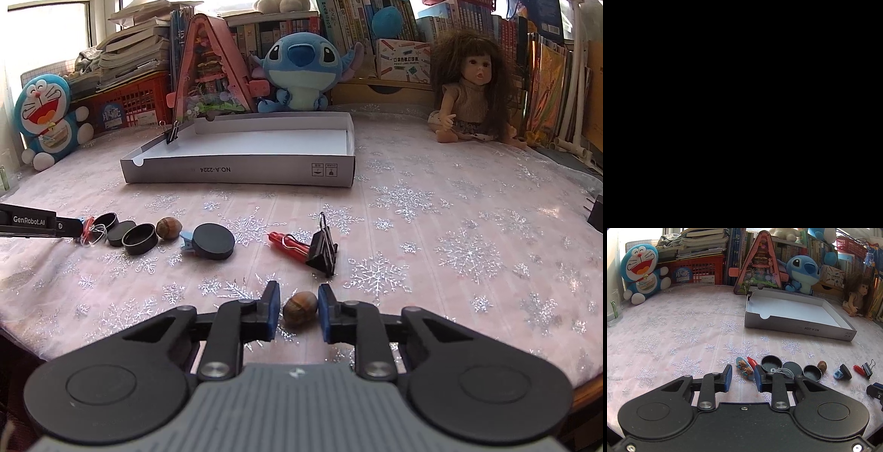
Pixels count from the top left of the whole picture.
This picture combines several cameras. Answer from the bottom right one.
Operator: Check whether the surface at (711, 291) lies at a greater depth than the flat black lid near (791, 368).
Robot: Yes
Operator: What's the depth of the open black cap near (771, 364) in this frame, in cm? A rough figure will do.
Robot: ~19 cm
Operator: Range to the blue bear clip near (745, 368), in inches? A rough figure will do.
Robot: ~7 in
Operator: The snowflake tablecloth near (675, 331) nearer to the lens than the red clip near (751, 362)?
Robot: No
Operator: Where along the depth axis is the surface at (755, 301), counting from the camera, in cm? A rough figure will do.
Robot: ~40 cm
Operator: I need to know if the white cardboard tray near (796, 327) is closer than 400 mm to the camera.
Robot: Yes
